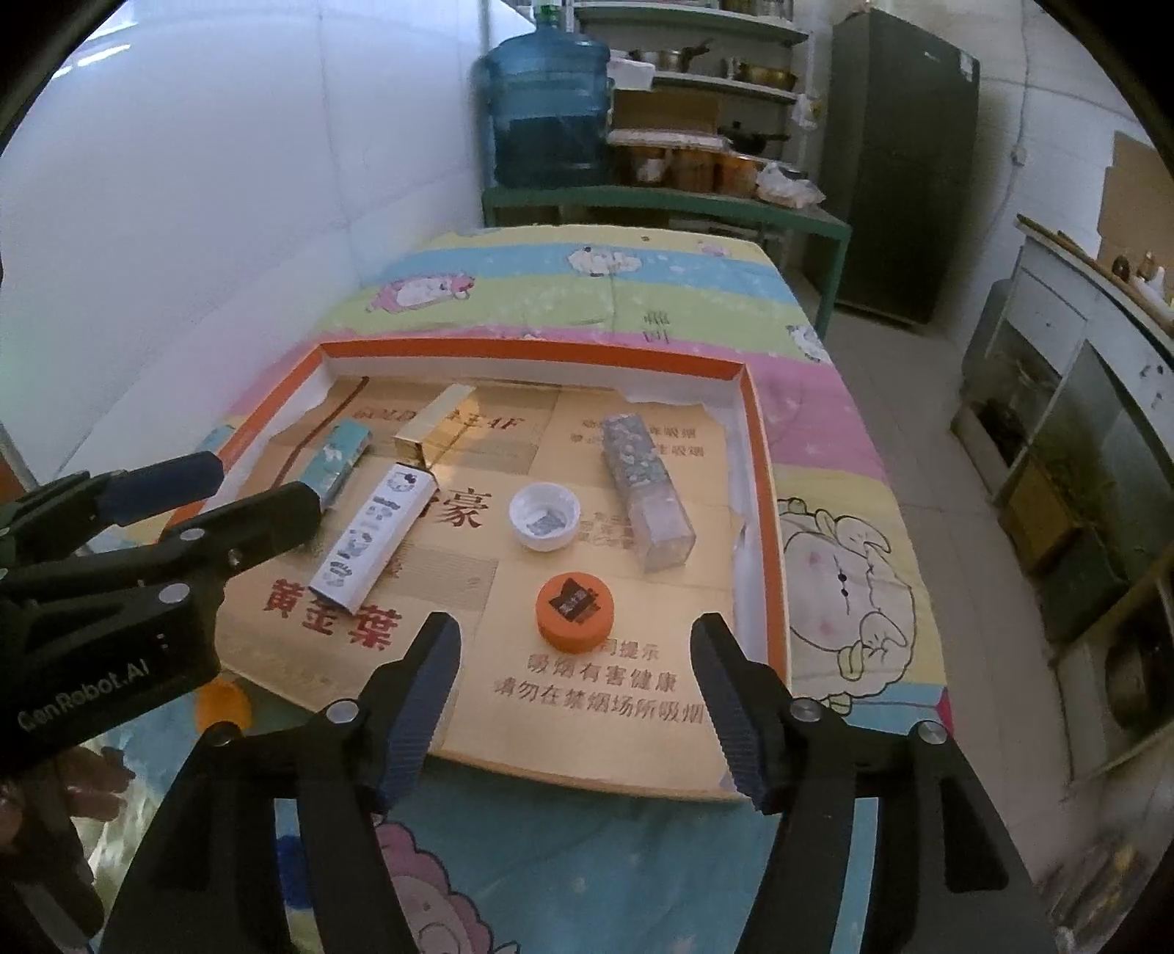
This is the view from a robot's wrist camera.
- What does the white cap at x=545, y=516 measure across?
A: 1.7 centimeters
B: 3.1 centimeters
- B: 3.1 centimeters
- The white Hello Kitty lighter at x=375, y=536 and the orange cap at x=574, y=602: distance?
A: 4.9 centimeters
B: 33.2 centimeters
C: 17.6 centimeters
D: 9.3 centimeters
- D: 9.3 centimeters
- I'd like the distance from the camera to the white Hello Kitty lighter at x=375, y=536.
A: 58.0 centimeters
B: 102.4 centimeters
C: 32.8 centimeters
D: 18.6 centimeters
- D: 18.6 centimeters
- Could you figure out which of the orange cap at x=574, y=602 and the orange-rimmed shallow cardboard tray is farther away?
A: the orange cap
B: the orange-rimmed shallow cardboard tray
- B: the orange-rimmed shallow cardboard tray
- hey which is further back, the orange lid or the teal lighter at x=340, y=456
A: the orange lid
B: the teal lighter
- B: the teal lighter
